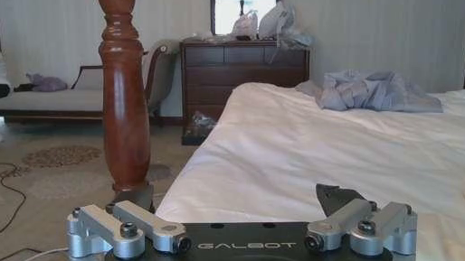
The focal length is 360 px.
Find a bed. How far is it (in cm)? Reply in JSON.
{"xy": [288, 141], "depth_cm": 75.0}
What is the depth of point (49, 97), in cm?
328.5
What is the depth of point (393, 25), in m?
3.504
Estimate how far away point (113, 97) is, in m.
0.716
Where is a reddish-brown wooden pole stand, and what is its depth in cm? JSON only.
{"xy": [121, 42], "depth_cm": 70.0}
